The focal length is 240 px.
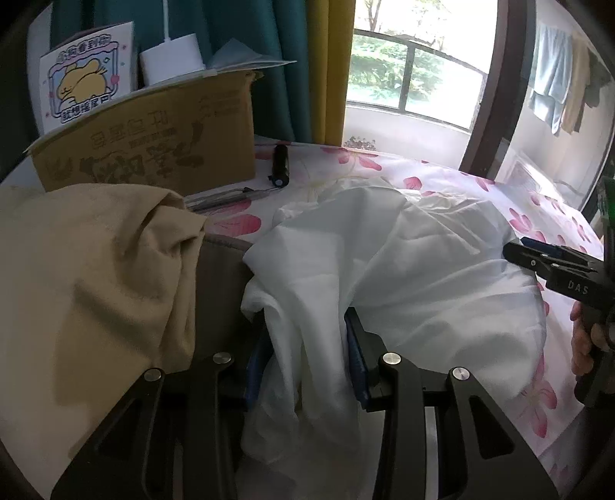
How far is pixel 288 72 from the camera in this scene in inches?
9.53

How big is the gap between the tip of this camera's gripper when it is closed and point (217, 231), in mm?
125

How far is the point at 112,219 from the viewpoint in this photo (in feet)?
0.274

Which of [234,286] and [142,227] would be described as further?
[234,286]

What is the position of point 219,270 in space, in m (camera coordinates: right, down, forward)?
(-0.047, 0.010, 0.125)

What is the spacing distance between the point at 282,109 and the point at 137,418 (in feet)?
1.157

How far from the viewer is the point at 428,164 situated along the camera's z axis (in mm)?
363

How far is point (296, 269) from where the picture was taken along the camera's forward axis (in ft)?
0.369

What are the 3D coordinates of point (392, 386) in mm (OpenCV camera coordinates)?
(29, 45, 66)

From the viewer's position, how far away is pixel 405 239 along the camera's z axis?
13.0 cm

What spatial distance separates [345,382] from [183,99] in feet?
0.801

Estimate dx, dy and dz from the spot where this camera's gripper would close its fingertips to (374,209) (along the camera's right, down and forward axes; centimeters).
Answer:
(4.1, -6.0, 0.4)

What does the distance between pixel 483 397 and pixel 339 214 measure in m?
0.117

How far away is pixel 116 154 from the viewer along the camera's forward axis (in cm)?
16.7

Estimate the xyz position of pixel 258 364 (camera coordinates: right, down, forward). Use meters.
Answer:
(-0.018, 0.043, 0.083)

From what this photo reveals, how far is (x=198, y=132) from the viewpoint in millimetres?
197

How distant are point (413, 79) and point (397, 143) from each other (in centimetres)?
56.4

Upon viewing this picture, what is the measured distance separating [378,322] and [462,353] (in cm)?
5.1

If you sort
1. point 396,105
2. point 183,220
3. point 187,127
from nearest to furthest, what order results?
point 183,220, point 187,127, point 396,105

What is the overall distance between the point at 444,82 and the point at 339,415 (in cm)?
214.6

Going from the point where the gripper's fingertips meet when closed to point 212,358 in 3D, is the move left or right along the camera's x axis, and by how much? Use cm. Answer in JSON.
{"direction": "left", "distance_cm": 3.3}

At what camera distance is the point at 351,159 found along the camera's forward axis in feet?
1.092

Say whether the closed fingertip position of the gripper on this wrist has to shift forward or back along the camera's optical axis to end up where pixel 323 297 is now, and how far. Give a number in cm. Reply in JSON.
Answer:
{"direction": "back", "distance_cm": 2.6}

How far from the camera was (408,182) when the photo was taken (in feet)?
1.010

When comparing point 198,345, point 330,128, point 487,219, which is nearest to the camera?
point 198,345

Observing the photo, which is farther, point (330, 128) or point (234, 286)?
point (330, 128)
